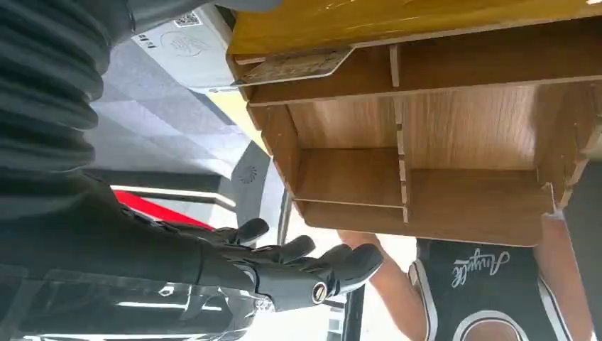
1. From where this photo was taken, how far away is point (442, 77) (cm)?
16 centimeters
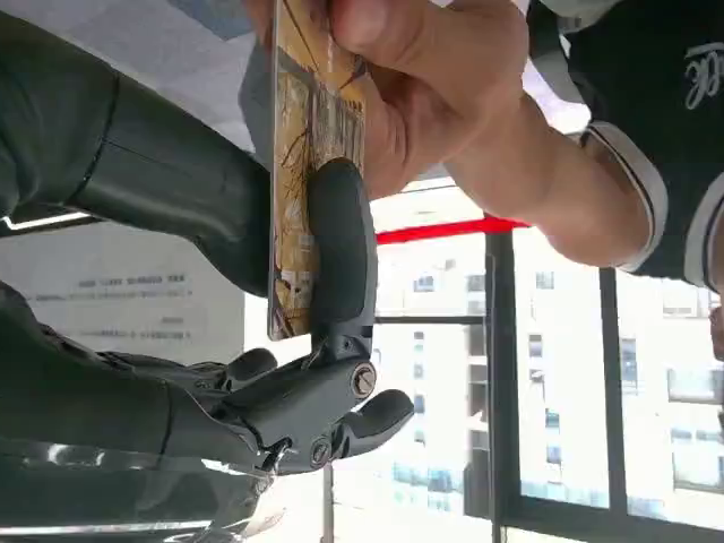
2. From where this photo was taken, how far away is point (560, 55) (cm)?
86 centimeters
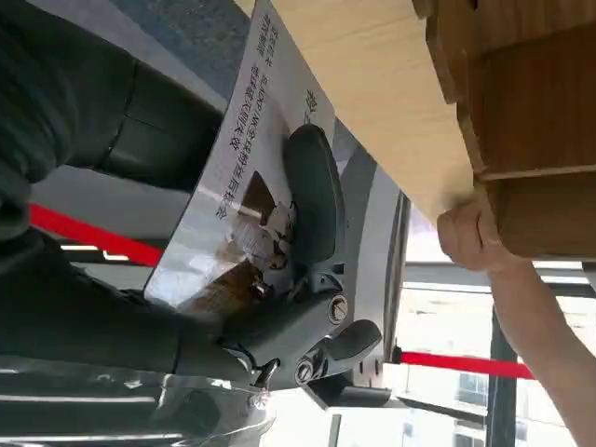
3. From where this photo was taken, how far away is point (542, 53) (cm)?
13 centimeters
